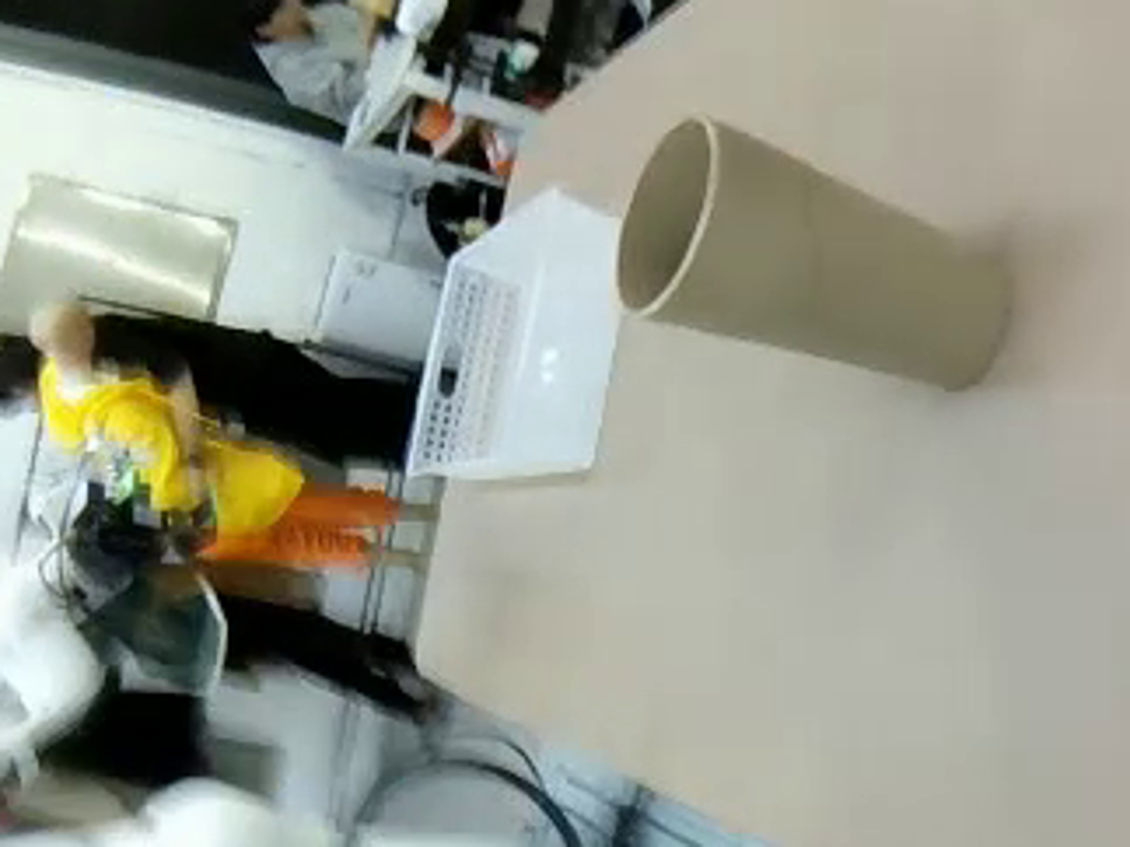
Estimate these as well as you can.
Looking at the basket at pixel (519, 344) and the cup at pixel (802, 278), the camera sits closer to the cup.
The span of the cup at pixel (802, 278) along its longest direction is 171 millimetres.
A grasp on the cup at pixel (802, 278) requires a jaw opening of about 71 millimetres.
